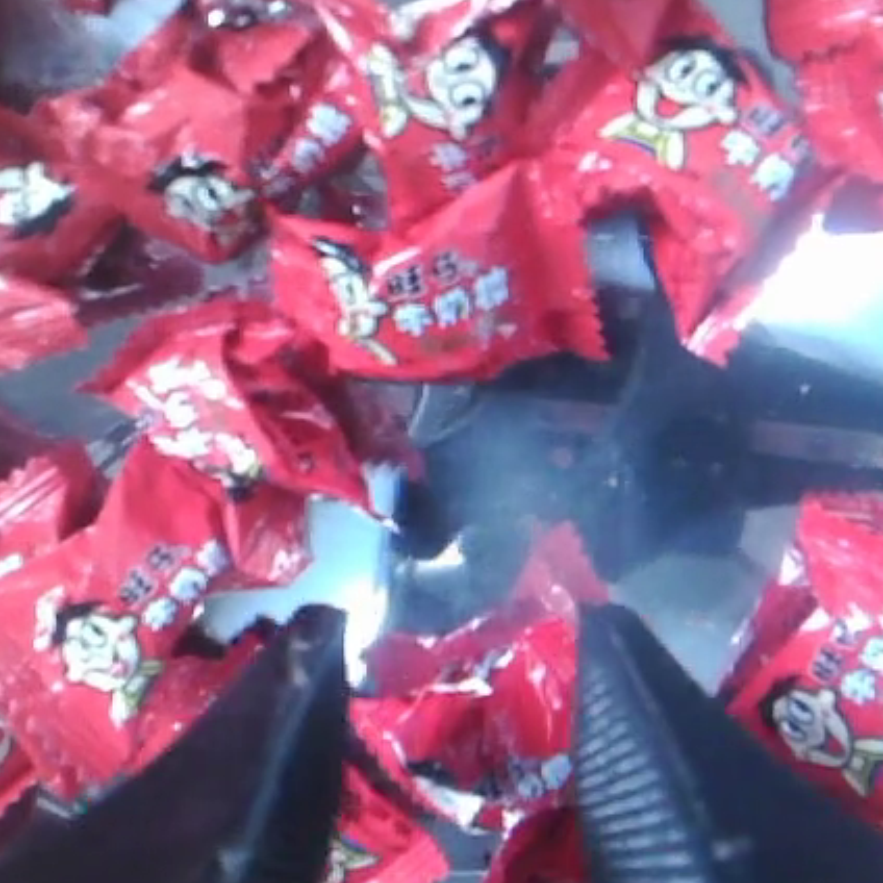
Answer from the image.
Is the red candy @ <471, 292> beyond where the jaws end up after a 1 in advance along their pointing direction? no
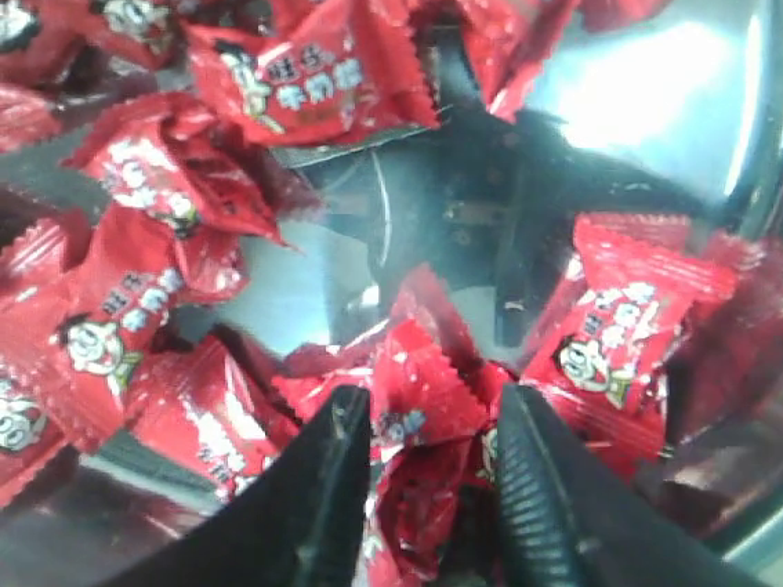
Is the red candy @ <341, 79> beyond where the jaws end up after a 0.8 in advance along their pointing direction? no
